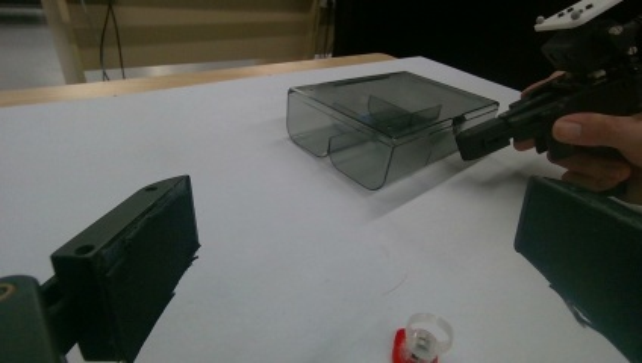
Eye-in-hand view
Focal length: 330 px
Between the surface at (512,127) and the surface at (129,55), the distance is 1500 mm.
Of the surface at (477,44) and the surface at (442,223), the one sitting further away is the surface at (477,44).
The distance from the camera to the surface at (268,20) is 1644 mm.
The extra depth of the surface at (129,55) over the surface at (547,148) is 1058 mm.
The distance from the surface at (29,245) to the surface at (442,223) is 262 mm.
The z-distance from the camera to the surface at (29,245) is 179 mm.
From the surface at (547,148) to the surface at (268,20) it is 1639 mm.
